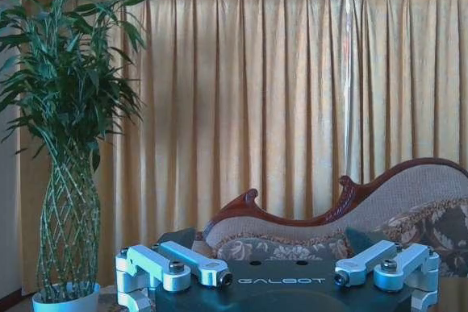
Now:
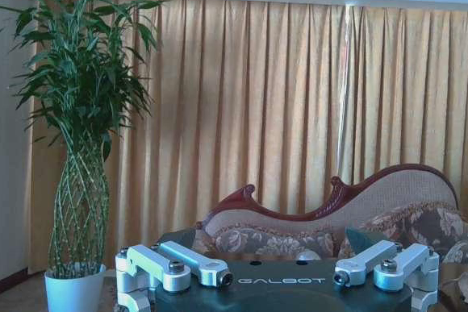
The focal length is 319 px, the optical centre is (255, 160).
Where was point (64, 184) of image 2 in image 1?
[49, 198]
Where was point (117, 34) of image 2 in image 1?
[101, 34]
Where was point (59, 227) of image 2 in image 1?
[46, 246]
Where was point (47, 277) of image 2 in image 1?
[35, 302]
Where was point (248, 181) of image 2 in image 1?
[251, 186]
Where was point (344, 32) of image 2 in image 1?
[345, 21]
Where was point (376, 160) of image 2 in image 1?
[387, 156]
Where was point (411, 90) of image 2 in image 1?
[420, 79]
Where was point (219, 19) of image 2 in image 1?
[212, 15]
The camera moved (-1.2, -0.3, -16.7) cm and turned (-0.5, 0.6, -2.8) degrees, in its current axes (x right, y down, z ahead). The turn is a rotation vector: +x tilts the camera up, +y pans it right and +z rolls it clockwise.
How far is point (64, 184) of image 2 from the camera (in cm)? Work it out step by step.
In image 1: (49, 198)
Lens distortion: small
With the camera's turn undone = (49, 198) rotated by (0.5, -0.6, 2.8) degrees = (43, 185)
Shift in x = 43 − 64 = -21 px
Pixels from centre = 43 − 255 = -212 px
Depth = (focal length × move right − pixels from centre × move ahead) ÷ shift = (319 × (-1.2) − (-212) × (-16.7)) ÷ (-21) = (-382.8 − 3540.4) ÷ (-21) = -3923.2 ÷ (-21) = 186.8 cm
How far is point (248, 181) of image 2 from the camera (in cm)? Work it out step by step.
In image 1: (251, 186)
Lens distortion: small
With the camera's turn undone = (251, 186) rotated by (0.5, -0.6, 2.8) degrees = (246, 183)
Shift in x = 246 − 248 = -2 px, too small to triangulate
Depth ≈ 262.0 cm
